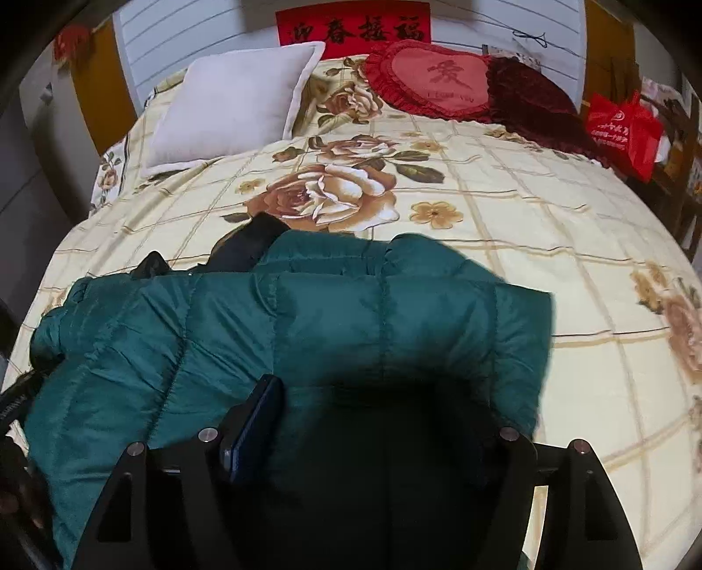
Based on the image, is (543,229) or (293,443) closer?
(293,443)

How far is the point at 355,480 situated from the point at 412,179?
31.1 centimetres

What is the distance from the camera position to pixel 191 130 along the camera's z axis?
42.3cm

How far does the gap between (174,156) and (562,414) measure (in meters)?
0.77

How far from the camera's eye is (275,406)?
105mm

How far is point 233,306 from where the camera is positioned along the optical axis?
12.1cm

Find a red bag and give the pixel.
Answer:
[623,127]

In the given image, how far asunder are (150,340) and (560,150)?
89.0 cm

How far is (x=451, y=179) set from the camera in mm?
288

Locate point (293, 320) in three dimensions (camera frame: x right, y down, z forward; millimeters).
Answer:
(-27, 4, 118)

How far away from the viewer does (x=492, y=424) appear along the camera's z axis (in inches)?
2.98

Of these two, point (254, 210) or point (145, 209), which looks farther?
point (145, 209)

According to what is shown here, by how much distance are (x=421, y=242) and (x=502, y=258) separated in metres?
0.09

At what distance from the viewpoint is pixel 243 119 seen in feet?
1.41

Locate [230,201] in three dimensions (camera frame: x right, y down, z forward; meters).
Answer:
(-0.163, -0.146, 0.311)

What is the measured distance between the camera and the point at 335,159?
34.8 cm

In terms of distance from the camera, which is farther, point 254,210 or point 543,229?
point 254,210

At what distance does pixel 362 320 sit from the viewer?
0.381 ft
